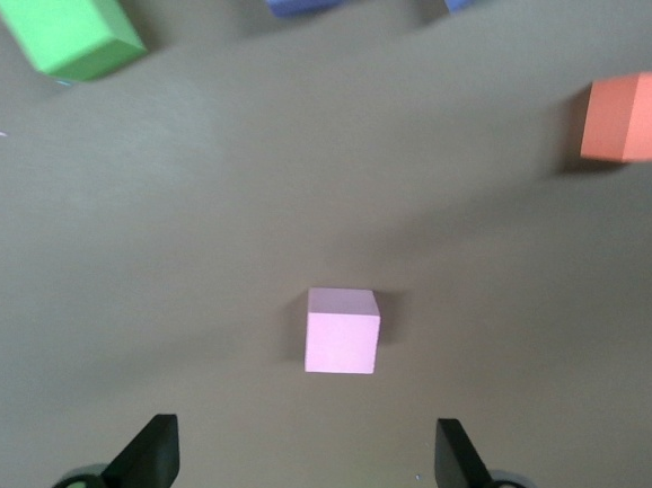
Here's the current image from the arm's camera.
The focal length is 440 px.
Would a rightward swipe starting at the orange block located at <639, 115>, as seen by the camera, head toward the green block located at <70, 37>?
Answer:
No
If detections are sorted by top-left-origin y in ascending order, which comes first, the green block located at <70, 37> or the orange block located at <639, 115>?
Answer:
The green block
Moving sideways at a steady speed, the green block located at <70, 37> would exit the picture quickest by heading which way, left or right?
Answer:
Left
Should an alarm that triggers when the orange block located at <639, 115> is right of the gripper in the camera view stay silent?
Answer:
No
